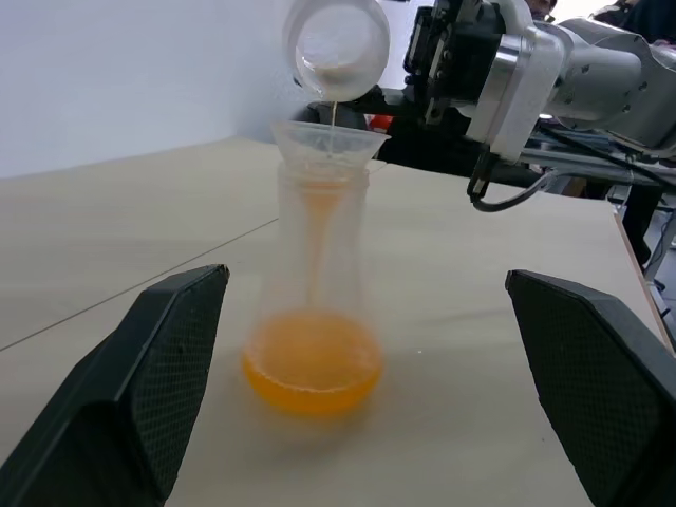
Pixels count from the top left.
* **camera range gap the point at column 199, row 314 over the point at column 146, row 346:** 20 millimeters
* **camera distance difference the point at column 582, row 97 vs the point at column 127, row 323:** 166 millimeters
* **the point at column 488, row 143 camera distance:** 215 millimeters
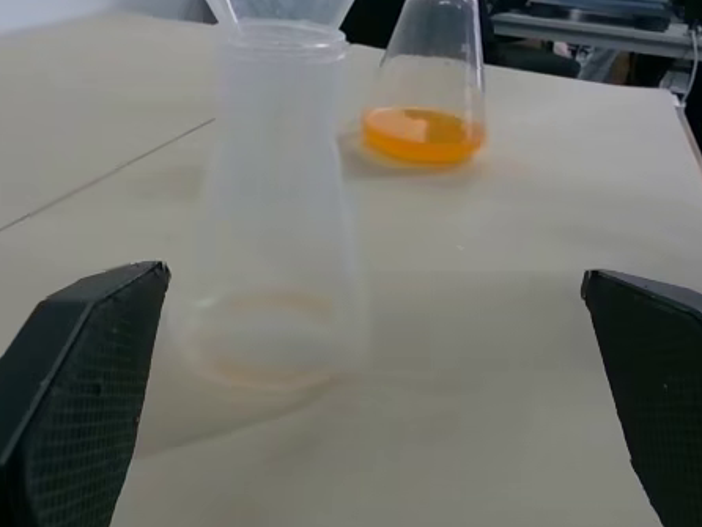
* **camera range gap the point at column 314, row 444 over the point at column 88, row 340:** 148 millimeters
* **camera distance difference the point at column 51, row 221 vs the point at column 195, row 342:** 89 millimeters
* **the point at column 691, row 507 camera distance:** 74 millimeters
